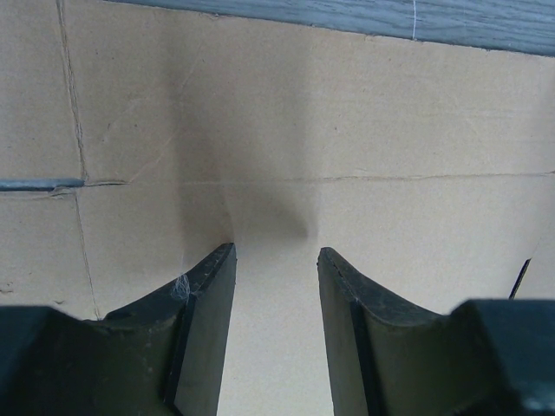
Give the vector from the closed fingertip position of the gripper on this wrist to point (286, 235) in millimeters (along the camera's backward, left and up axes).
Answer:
(-7, -6, 5)

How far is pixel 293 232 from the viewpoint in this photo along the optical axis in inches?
6.18

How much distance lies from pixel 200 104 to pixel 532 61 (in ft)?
0.510

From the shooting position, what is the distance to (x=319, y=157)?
0.145m

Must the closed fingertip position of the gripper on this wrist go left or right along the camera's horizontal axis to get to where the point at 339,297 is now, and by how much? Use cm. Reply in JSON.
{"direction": "right", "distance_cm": 1.9}

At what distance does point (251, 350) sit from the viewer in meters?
0.181

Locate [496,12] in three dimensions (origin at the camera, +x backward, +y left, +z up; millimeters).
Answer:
(-142, -92, 83)

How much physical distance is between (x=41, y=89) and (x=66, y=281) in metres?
0.072

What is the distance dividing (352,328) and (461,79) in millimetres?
130

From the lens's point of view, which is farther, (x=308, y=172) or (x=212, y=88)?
(x=308, y=172)

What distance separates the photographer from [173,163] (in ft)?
0.417

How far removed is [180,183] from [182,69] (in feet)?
0.135

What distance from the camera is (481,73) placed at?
0.152 metres

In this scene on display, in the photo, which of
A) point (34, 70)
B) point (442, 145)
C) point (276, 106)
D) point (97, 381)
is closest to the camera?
point (97, 381)

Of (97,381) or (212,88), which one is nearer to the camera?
(97,381)

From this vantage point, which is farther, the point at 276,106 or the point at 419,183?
the point at 419,183

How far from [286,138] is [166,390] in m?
0.098

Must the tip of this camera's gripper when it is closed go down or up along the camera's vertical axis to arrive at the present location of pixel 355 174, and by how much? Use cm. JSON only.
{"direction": "up", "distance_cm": 3.3}

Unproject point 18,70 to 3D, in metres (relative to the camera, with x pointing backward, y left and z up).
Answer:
(-0.101, 0.078, 0.042)

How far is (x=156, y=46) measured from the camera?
10.9cm

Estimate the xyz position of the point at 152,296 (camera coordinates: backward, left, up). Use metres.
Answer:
(-0.088, 0.033, -0.023)

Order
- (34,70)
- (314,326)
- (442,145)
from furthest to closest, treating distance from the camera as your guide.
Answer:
1. (314,326)
2. (442,145)
3. (34,70)

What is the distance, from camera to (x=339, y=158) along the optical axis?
0.486ft

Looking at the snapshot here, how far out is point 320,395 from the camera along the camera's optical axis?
0.713 feet

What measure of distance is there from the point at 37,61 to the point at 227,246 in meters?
0.088

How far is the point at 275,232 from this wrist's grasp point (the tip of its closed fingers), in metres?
0.008

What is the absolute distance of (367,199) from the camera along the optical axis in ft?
0.532
